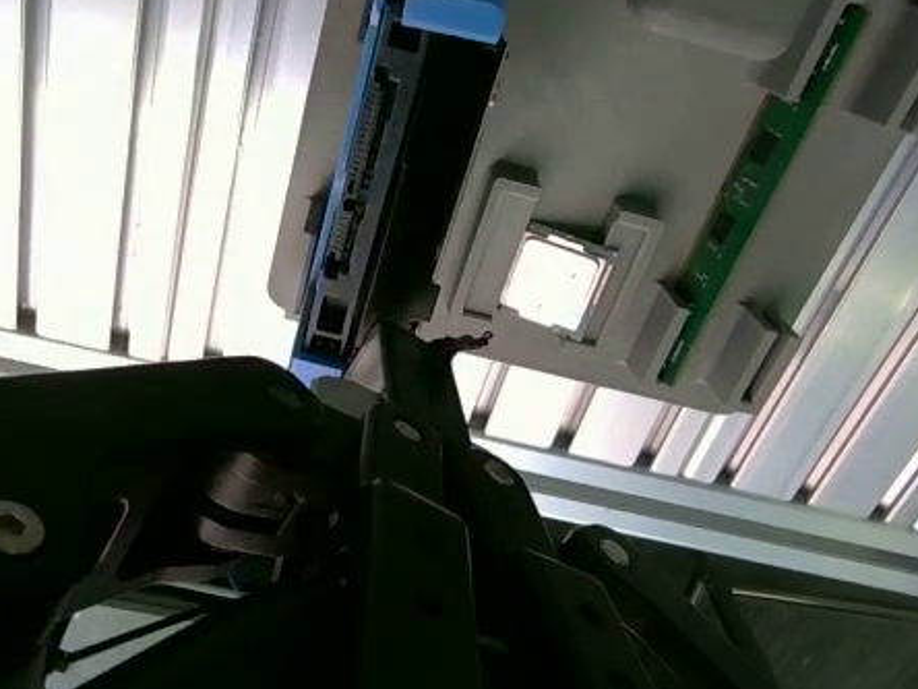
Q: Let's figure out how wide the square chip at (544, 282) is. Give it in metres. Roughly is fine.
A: 0.03 m
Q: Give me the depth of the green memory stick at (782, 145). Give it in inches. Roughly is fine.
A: 10 in
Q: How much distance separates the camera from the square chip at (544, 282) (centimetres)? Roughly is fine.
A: 31 cm
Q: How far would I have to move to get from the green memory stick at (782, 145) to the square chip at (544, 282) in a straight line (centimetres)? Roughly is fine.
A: 9 cm
